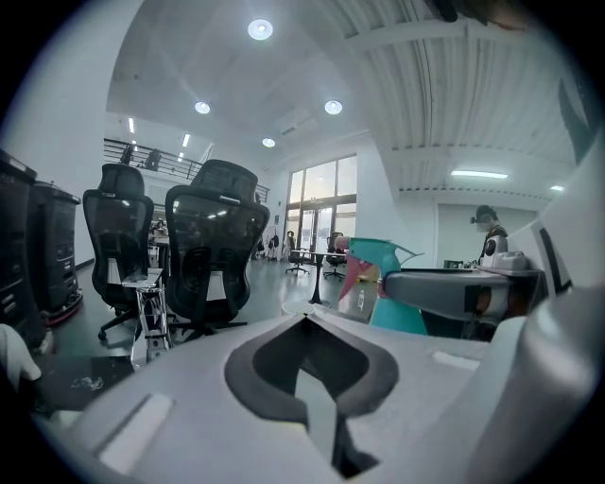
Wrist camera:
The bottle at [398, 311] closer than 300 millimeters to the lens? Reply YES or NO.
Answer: YES
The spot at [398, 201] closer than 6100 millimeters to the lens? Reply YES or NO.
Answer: YES
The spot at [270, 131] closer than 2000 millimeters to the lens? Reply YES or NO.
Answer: NO
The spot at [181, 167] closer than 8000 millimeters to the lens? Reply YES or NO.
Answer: YES
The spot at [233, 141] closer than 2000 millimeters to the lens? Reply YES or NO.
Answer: NO
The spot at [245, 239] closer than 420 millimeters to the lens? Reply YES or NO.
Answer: NO
